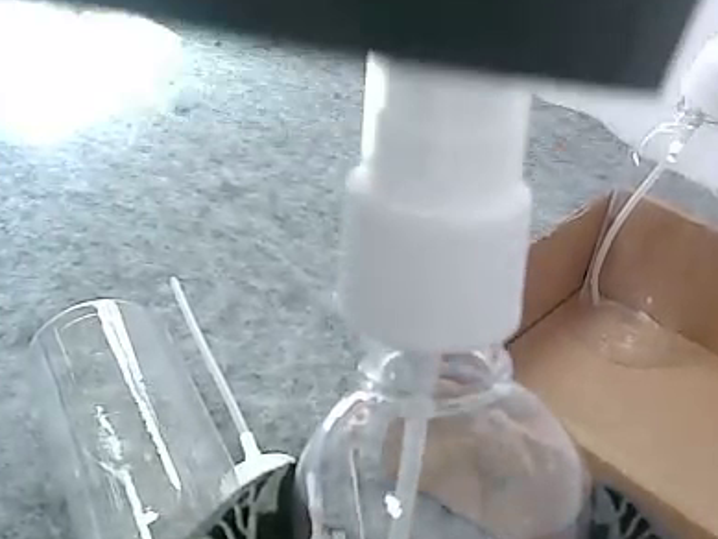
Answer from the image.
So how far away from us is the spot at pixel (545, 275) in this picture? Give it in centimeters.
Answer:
Estimated at 35.3 cm.
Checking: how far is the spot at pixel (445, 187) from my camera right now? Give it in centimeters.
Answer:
Roughly 8.2 cm from the viewpoint.
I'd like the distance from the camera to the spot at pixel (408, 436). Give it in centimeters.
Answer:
Its depth is about 10.0 cm.
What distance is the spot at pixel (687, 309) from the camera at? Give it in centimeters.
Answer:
Depth: 34.8 cm.
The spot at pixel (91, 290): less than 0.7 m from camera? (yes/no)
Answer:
yes
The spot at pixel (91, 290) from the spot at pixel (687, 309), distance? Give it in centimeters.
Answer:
Close to 24.5 cm.
